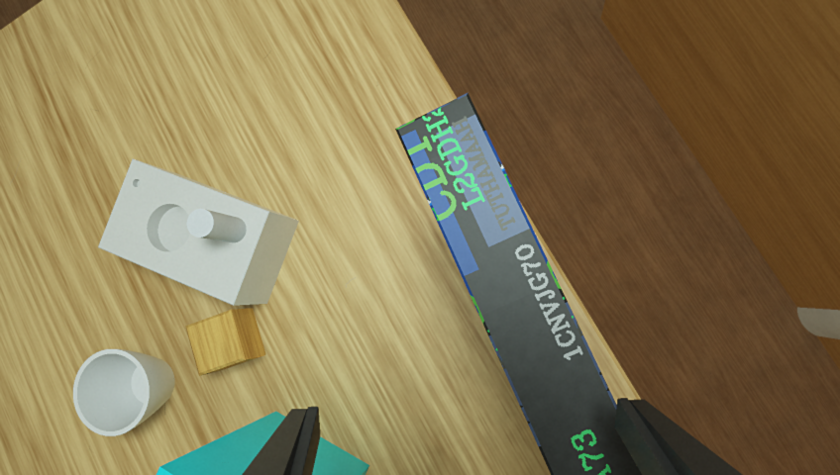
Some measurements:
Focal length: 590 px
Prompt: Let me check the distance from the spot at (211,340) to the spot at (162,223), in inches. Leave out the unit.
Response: 2.9

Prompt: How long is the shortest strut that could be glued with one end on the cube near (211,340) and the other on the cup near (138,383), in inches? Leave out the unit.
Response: 1.0

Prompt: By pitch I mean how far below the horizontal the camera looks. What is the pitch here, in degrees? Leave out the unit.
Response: 78

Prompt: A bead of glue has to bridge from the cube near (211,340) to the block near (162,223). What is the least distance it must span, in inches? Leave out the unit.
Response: 0.2

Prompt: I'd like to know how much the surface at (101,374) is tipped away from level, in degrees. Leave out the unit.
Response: 77

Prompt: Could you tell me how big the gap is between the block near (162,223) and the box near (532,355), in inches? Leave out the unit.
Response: 3.9

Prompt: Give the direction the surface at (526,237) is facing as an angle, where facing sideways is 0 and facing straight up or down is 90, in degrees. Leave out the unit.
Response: 90

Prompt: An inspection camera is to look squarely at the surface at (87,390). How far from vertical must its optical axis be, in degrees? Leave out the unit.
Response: 80

